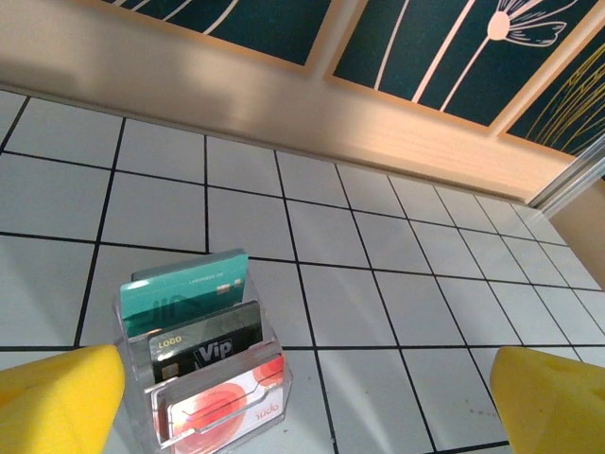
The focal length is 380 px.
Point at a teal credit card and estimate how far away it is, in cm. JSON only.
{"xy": [164, 297], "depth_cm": 26.1}
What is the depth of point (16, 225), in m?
0.32
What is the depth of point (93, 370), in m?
0.08
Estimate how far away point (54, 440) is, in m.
0.07
